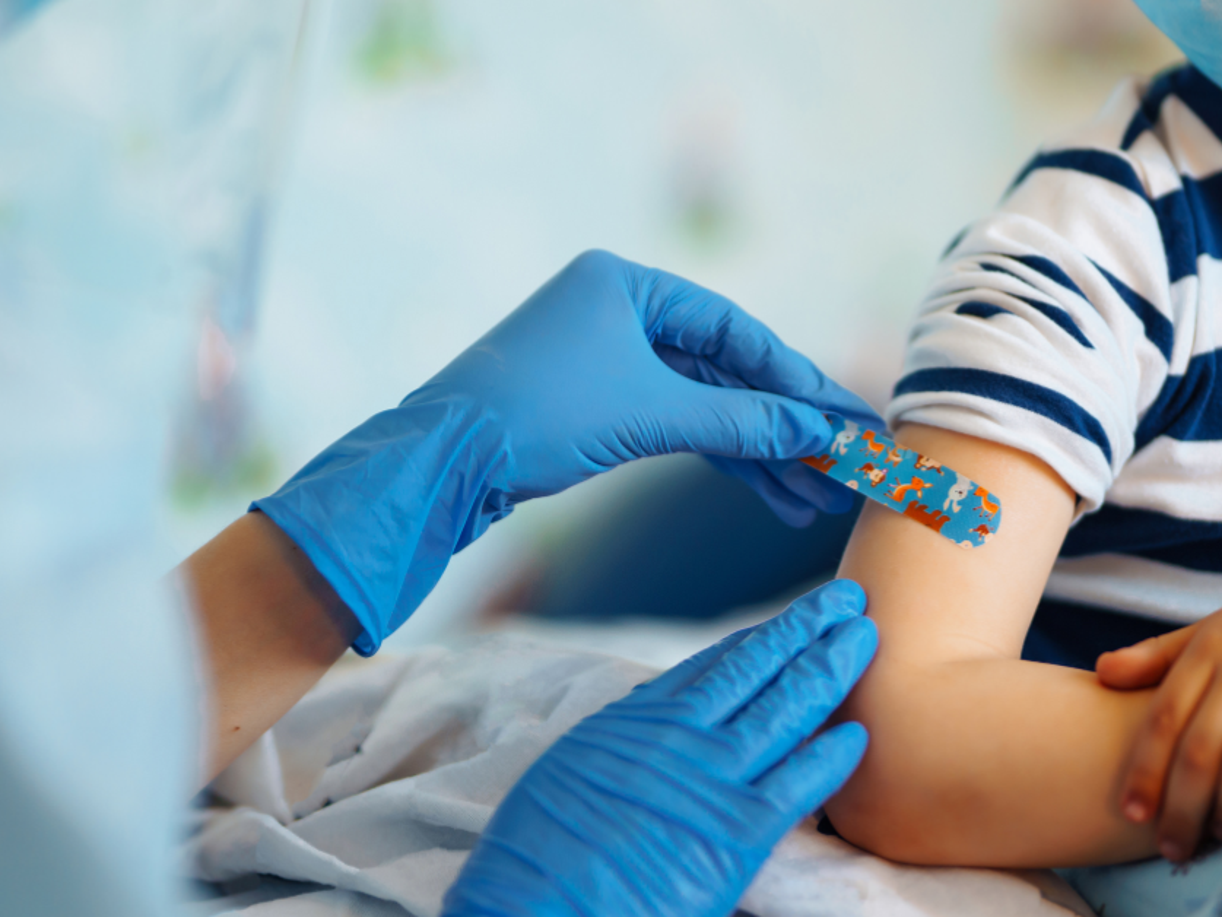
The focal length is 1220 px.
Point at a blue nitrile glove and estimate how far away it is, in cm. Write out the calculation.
Pixel: (556, 430)
Endpoints: (278, 524), (793, 351)
Apparent size = √((793 − 278)² + (524 − 351)²) = 543 px
Real size ≈ 18.5 cm
Distance = focal length × real size / apparent size = 1220 × 18.5 / 543 = 41.6 cm
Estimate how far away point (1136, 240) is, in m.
0.401
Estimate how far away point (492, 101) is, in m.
0.545
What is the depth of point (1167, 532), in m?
0.407
